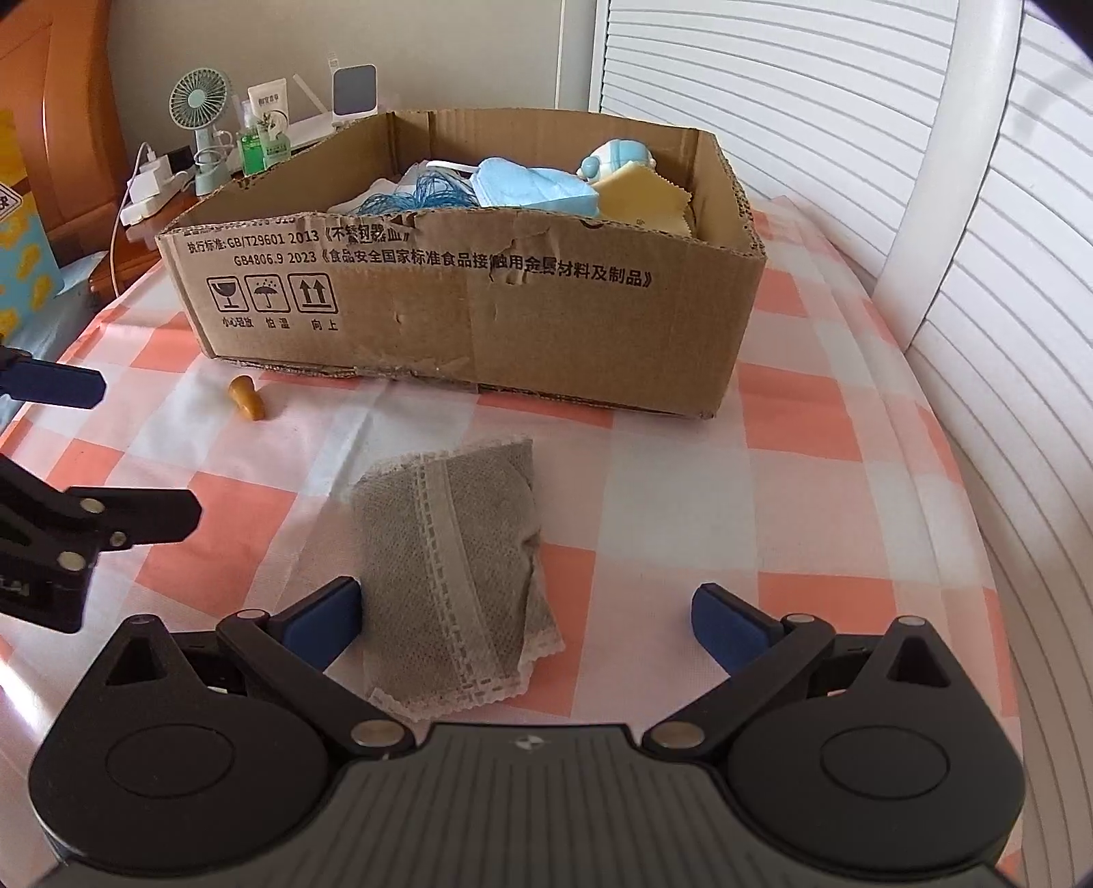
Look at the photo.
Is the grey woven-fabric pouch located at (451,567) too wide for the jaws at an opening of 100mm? No.
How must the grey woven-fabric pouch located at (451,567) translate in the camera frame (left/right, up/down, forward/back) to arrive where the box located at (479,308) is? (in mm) Right by 4mm, then up by 85mm, then forward by 36mm.
